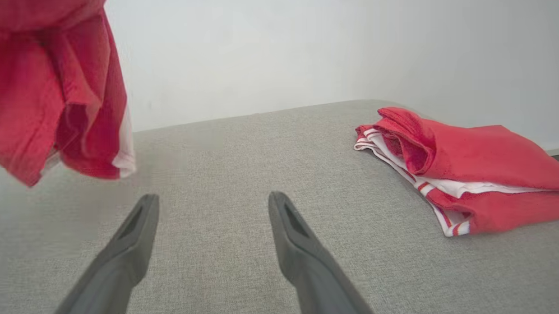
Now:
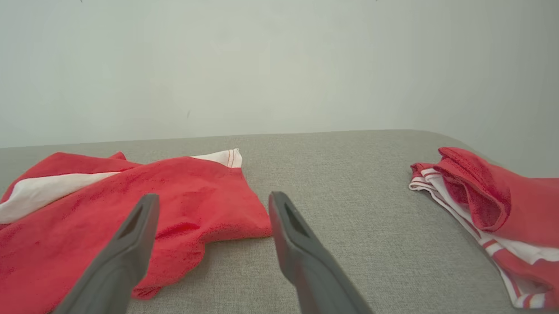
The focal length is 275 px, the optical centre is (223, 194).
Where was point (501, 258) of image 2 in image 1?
[433, 196]
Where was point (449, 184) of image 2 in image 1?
[387, 139]
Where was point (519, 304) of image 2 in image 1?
[449, 233]
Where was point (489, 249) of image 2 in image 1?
[423, 190]
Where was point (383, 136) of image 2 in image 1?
[334, 107]
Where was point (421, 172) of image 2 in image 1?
[364, 133]
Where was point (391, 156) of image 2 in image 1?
[339, 124]
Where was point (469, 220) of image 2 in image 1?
[404, 168]
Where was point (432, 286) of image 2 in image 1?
[373, 228]
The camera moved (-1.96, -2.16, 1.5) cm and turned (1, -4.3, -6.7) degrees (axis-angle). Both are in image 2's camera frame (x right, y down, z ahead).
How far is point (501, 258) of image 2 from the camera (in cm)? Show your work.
In image 1: (433, 196)
Lens distortion: too large to triangulate
Depth by eye ≈ 20.4 cm
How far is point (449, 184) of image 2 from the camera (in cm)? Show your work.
In image 1: (387, 139)
Lens distortion: too large to triangulate
Depth by eye ≈ 26.9 cm
